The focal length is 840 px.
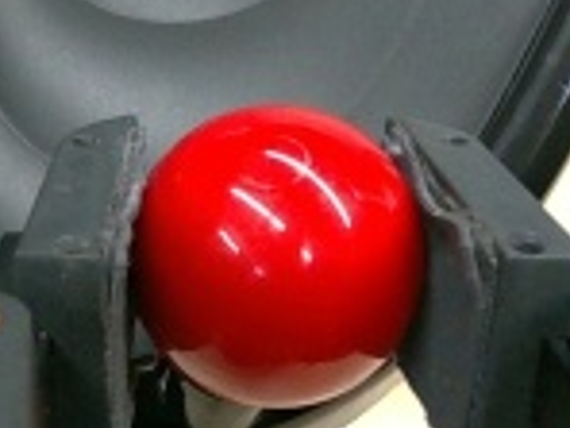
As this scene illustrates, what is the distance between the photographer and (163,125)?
158mm

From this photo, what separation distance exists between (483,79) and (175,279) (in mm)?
84

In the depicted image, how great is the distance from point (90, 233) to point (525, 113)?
0.081 metres

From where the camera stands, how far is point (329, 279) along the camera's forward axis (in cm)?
8.1

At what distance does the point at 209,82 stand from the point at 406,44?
38 mm

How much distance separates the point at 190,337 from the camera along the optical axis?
0.083 meters

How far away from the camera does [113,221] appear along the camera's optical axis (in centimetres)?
7.8

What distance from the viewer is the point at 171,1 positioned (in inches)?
6.62

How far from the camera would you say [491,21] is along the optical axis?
0.505ft

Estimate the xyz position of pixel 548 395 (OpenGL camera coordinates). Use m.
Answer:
(0.022, -0.015, -0.077)

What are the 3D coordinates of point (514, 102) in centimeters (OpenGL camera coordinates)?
(3.6, 1.8, -13.7)

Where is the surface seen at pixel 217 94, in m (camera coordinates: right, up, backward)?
(-0.013, 0.023, -0.162)

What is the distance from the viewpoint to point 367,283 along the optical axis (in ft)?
0.272

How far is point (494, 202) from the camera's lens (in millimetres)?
84

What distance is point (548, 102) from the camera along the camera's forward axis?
132 mm

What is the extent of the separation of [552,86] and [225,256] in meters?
0.076
